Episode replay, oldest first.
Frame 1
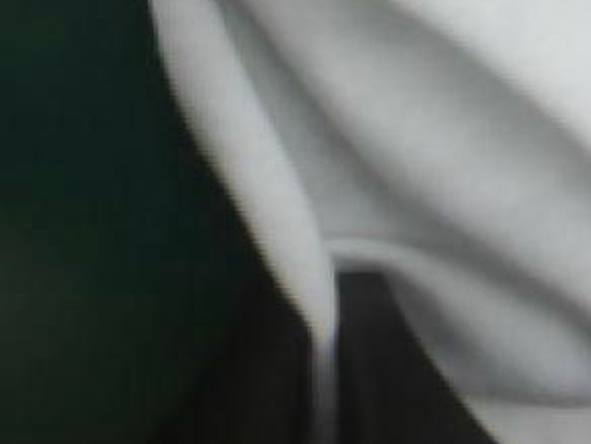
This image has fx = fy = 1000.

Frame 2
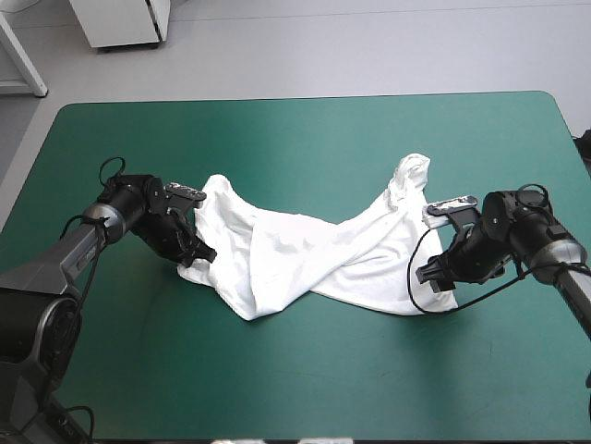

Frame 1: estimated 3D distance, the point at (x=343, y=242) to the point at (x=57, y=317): 33 millimeters
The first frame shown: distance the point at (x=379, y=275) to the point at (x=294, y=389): 22 millimeters
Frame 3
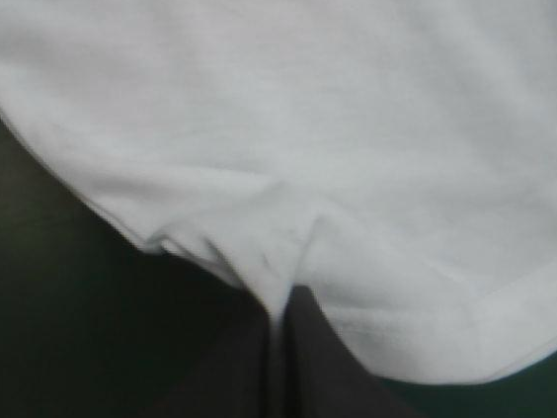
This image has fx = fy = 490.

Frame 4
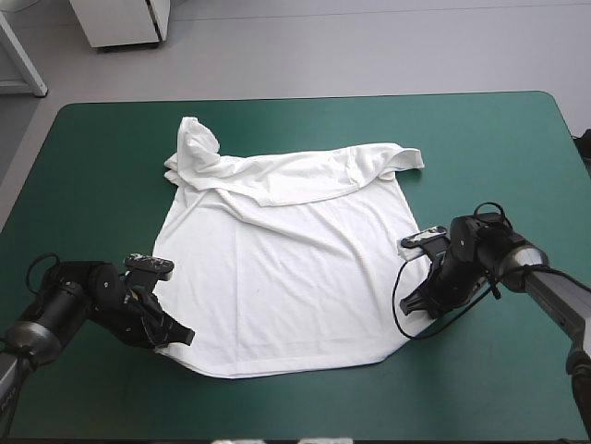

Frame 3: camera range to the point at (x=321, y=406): 70 millimeters
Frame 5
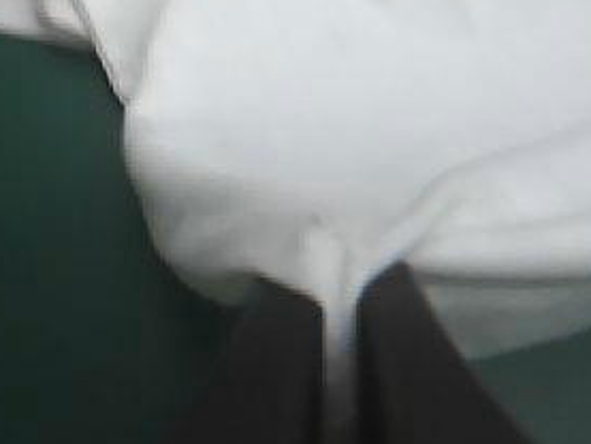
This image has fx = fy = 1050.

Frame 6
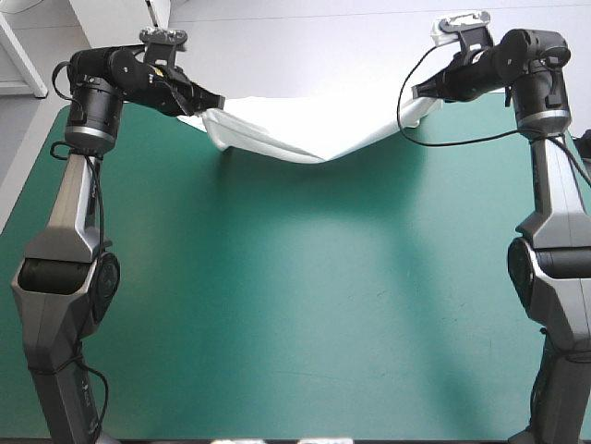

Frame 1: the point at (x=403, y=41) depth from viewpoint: 91 millimeters
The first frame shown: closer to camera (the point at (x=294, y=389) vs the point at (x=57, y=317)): The point at (x=294, y=389)
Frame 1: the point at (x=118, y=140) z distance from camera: 107 millimeters
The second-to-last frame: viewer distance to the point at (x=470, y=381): 93 millimeters
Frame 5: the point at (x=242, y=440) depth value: 84 millimeters
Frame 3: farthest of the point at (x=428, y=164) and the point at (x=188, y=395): The point at (x=428, y=164)
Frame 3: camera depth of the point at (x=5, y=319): 140 millimeters
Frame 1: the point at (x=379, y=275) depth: 111 millimeters
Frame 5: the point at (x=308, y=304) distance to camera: 106 millimeters
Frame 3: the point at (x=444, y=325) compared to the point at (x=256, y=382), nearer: The point at (x=256, y=382)
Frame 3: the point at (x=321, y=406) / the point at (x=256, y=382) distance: 13 millimeters
